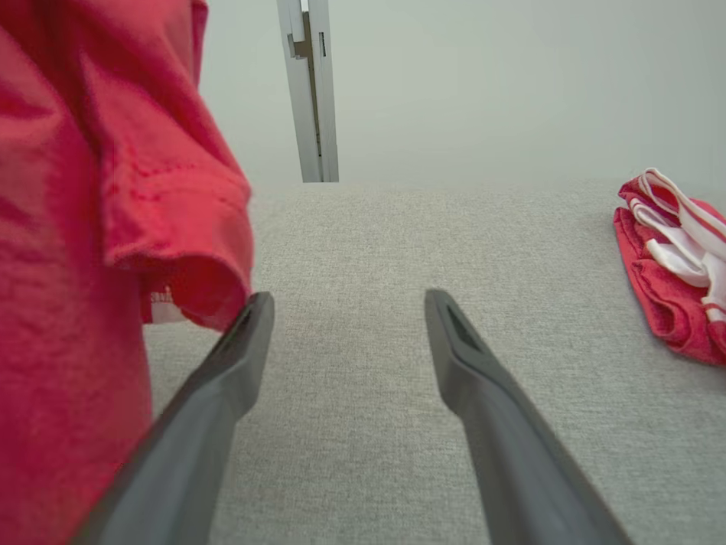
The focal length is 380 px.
[request] is the spot at (466, 210) nearer to camera compared to the spot at (315, 333)
Write 1 for yes and 0 for no.
[reply] 0
[request] Can you tell me whether the spot at (564, 202) or the spot at (672, 156) is closer to the camera?
[reply] spot at (564, 202)
[request] The spot at (506, 269) is it farther from camera than the spot at (306, 106)? Write 1 for yes and 0 for no.
[reply] 0
